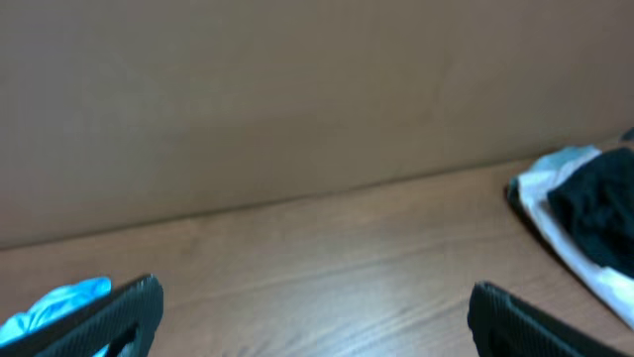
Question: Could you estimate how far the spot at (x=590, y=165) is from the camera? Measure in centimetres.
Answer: Approximately 59.3cm.

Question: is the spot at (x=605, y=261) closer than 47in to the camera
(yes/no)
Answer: yes

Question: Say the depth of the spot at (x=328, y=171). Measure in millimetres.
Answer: The spot at (x=328, y=171) sits about 610mm away.

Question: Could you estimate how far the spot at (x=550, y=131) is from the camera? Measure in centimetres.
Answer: 68.4cm.

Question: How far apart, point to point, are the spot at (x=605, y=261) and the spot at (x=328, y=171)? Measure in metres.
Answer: About 0.482m apart.

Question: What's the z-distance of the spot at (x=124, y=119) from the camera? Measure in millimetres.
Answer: 410mm, roughly.

